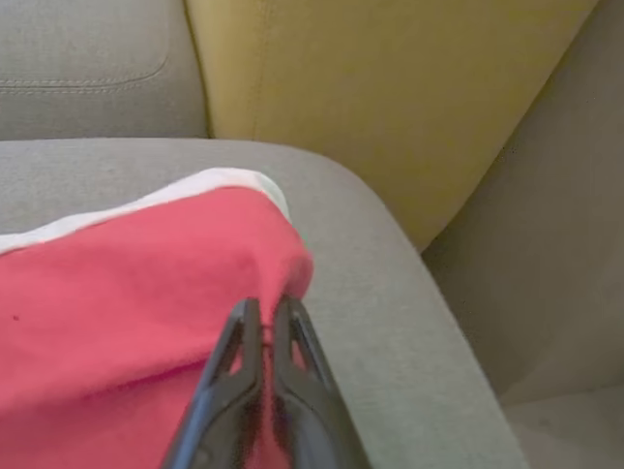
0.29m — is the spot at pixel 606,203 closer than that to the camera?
No.
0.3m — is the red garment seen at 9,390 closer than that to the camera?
Yes.
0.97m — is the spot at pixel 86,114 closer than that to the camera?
Yes.
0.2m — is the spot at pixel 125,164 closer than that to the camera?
No.
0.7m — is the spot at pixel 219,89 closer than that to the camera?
Yes.
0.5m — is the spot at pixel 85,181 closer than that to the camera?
Yes.
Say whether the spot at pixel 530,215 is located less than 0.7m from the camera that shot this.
Yes.
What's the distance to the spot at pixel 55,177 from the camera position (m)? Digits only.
0.287
